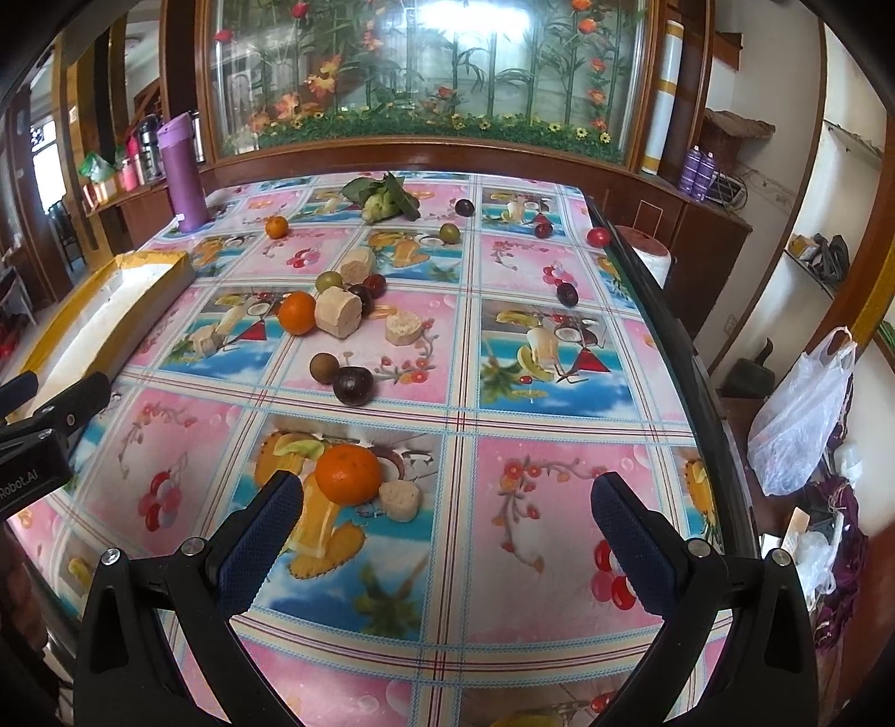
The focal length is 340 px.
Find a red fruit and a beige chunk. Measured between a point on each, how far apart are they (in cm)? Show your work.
Red fruit: pixel (622, 596), depth ≈ 13.8 cm
Beige chunk: pixel (337, 311), depth ≈ 24.4 cm
Gap in the image plane ≈ 24.2 cm
Depth gap = 24.4 - 13.8 = 10.6 cm
Total distance = √(gap in the image plane² + depth gap²) = √(24.2² + 10.6²) = 26.4 cm
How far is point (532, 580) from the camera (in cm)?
15.0
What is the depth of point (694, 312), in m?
1.256
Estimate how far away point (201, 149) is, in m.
1.043
